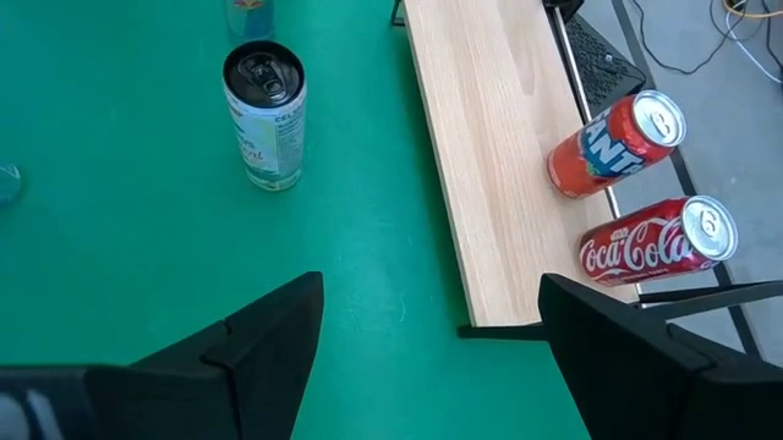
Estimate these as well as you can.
[request] If the wrist turned the camera toward the Fanta at 608,143, would it be turning right or left?
[reply] right
[request] Which side of centre would the Fanta at 608,143 appear on in a copy of this photo wrongly mirrored left-to-right twice, left or right?
[reply] right
[request] To get the Coke at 661,243 centred in the shot as soon as possible, should the camera turn left or right?
[reply] right
[request] With x growing to the right, is centre_x minus the Coke at 661,243's x less than zero?
[reply] yes
